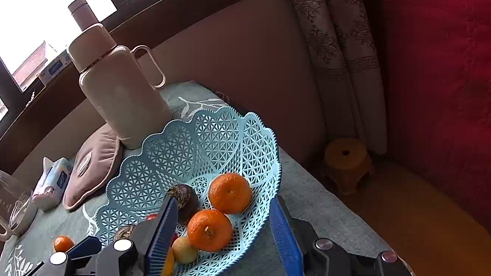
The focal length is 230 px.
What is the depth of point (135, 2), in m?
0.598
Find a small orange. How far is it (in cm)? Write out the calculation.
Pixel: (208, 228)
Opposite edges: (187, 230), (232, 230)
Apparent size = 232 - 187 = 45 px
Real size ≈ 3.9 cm
Depth = focal length × real size / apparent size = 230 × 3.9 / 45 = 19.9 cm
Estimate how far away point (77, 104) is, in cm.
56.7
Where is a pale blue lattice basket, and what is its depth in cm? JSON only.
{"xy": [190, 153], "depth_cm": 29.5}
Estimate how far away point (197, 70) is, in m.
0.678
